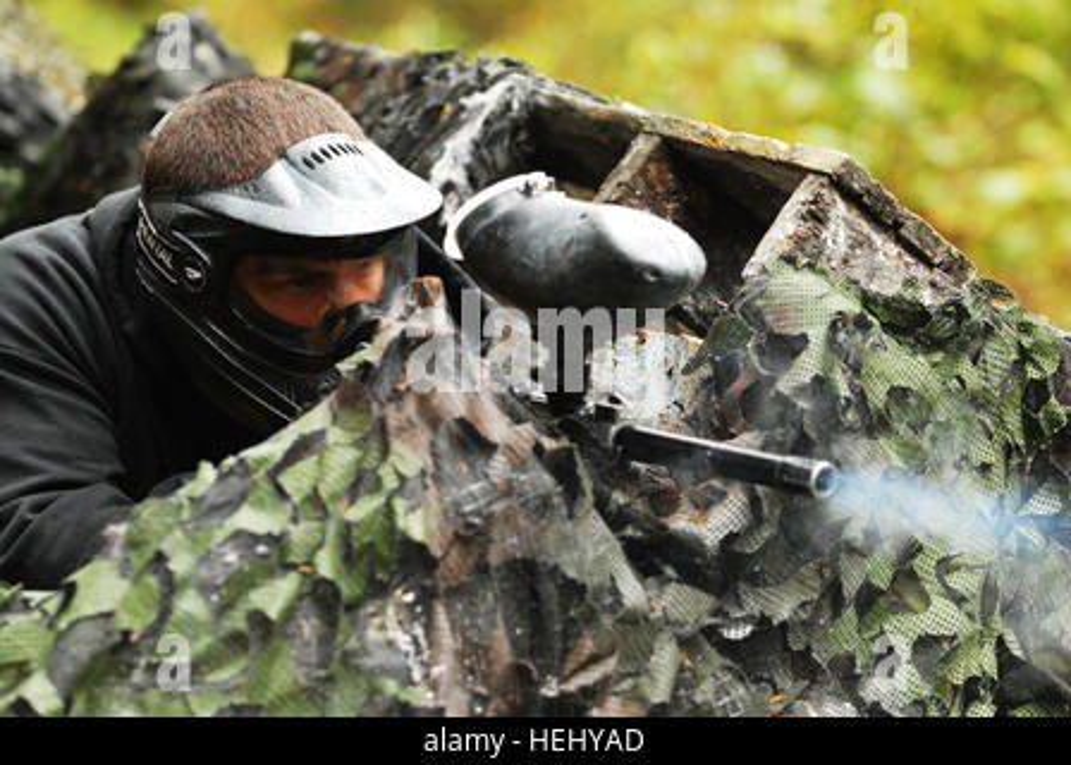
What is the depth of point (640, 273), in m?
4.253
